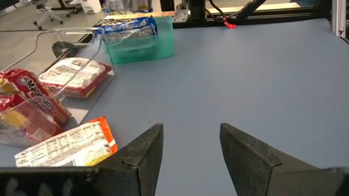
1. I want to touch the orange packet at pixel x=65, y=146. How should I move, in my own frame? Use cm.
17.0 cm to the left / 9.5 cm down / 11.8 cm forward
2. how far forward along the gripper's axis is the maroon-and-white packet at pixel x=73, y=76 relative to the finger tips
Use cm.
19.2 cm
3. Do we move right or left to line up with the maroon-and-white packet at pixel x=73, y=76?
left
